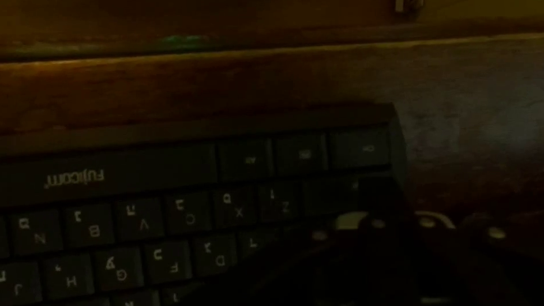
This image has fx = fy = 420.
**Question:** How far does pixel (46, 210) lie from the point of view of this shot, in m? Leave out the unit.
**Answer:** 0.173

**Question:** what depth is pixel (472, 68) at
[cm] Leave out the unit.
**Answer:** 20.5

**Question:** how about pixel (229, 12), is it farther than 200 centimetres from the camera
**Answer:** Nope.

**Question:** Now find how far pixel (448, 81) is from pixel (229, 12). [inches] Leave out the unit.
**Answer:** 38.5

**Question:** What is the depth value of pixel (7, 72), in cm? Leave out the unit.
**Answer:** 18.4

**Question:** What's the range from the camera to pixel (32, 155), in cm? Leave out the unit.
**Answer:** 17.3

